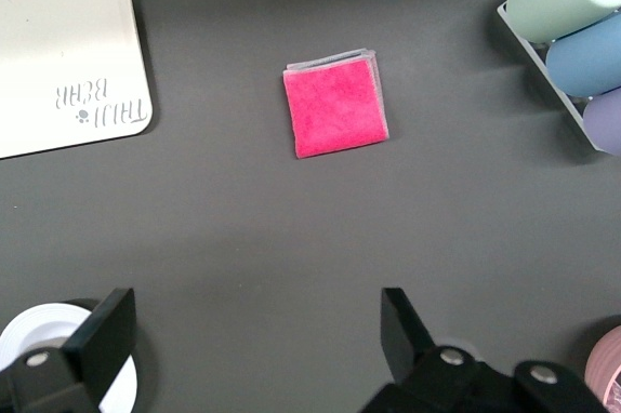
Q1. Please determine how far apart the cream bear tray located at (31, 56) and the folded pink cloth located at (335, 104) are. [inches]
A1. 17.2 inches

